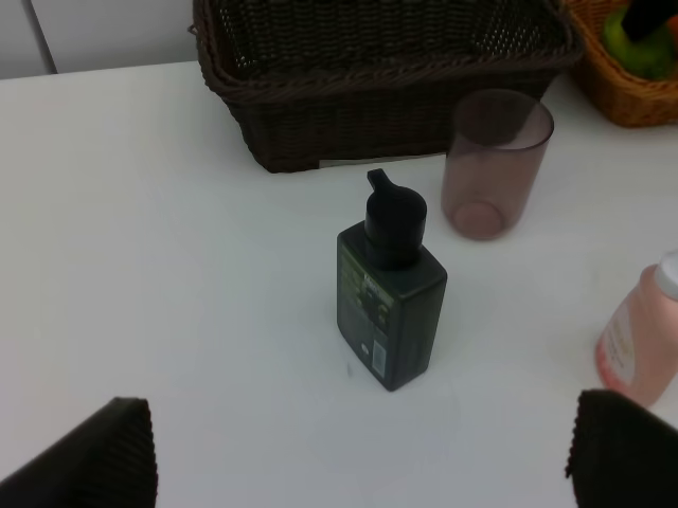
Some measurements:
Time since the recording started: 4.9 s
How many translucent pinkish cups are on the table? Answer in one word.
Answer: One
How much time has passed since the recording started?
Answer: 4.9 seconds have passed since the recording started.
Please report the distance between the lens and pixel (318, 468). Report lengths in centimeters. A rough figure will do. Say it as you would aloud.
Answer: thirty-eight centimetres
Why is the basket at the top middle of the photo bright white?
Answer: It isn't white; it's dark brown.
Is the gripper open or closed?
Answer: The gripper is open.
